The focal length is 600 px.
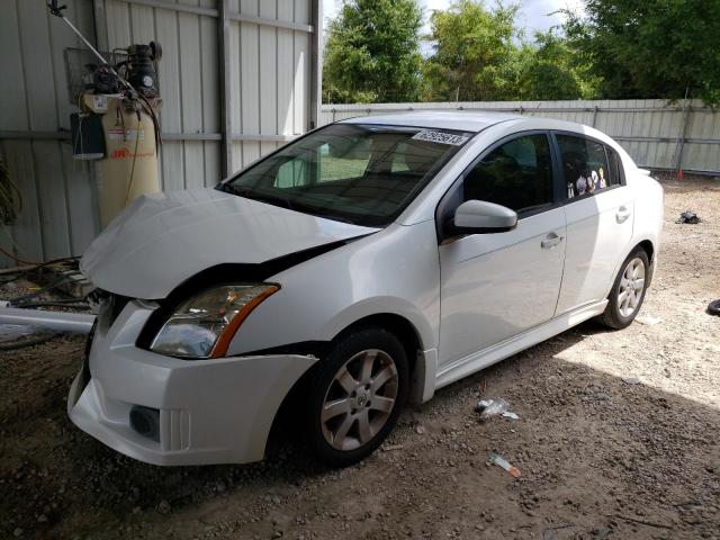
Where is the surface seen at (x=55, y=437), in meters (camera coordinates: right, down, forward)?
(-1.47, 0.80, 2.90)

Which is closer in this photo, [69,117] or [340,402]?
[340,402]

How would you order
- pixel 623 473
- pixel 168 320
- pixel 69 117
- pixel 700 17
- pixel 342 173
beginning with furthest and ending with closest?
pixel 700 17, pixel 69 117, pixel 342 173, pixel 623 473, pixel 168 320

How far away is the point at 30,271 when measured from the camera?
5.46 m

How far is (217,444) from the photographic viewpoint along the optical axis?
233 cm

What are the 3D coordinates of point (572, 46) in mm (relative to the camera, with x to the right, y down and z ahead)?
(7639, -8044, 21672)

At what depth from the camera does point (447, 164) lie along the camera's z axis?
3.09m

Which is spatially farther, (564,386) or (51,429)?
(564,386)

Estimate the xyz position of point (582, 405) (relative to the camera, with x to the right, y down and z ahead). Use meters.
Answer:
(1.32, 0.80, 3.57)

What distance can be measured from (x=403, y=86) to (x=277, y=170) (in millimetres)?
30404

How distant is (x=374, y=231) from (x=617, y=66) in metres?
20.8

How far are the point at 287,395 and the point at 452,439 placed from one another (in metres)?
1.09

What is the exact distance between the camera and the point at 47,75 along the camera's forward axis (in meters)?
5.45

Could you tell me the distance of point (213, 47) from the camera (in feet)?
21.9

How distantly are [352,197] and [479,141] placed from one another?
29.5 inches

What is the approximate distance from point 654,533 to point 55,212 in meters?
5.51

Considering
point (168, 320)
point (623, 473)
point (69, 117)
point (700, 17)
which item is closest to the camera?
point (168, 320)

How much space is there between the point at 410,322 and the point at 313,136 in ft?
5.57

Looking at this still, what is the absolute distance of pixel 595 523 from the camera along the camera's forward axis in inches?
101

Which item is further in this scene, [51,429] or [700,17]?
[700,17]

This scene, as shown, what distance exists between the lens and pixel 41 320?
328cm

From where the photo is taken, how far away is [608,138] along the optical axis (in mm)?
4383

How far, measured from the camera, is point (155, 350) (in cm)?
229
